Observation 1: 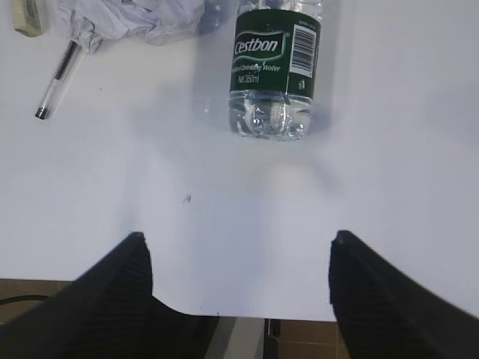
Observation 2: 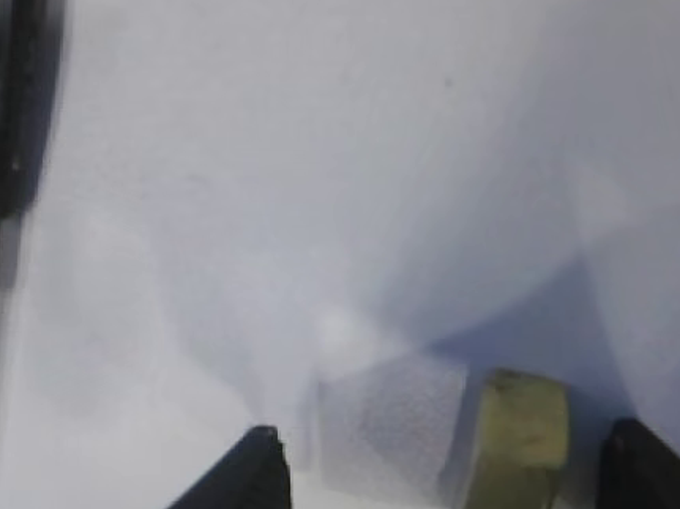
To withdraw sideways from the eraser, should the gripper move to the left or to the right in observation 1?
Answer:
Right.
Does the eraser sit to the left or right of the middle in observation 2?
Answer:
Right.
